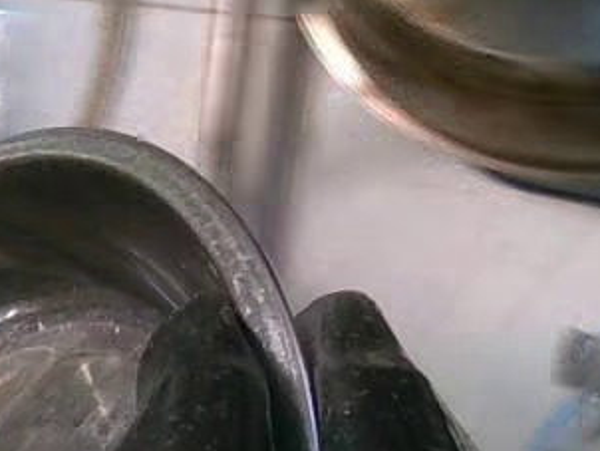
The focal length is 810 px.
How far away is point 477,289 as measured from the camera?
0.36 metres

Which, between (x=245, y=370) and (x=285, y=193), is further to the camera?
(x=285, y=193)

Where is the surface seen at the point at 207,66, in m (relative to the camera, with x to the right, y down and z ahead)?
(-0.042, -0.071, 0.364)

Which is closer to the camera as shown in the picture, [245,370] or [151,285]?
[245,370]

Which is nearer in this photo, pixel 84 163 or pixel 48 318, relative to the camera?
pixel 84 163

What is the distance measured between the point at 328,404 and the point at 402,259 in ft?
0.96

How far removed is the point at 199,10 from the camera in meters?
0.36

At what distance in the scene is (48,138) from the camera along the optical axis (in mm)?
127

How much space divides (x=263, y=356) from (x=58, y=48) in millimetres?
330

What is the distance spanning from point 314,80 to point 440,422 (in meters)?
0.30

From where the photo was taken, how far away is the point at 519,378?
0.36 metres

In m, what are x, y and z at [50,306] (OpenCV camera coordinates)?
(-0.052, 0.017, 0.163)

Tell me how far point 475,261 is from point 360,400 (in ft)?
0.96

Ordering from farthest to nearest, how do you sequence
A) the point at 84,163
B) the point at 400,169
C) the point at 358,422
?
the point at 400,169 → the point at 84,163 → the point at 358,422

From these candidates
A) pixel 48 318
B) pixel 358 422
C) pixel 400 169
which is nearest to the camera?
pixel 358 422

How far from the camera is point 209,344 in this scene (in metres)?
0.08

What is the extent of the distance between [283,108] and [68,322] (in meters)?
0.22

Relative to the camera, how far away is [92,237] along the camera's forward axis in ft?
0.46

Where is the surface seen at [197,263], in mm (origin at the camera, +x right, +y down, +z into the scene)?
(-14, 5, 105)

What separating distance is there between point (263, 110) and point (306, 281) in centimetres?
8.0

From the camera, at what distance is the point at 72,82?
0.38 m

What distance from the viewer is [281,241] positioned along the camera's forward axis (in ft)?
1.22

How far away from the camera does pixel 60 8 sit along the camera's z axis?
0.38 m
